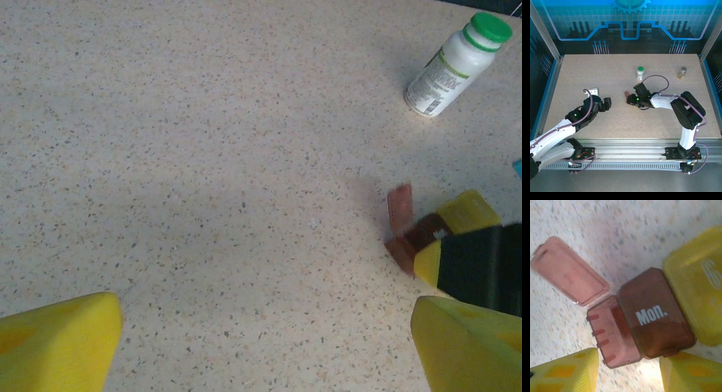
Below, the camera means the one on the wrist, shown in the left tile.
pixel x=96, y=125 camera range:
28.7 cm
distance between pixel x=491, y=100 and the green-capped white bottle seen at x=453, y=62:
15.8 cm
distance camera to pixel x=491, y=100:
42.7 cm
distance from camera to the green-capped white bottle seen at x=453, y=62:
32.2 cm
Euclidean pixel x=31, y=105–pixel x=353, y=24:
40.7 cm
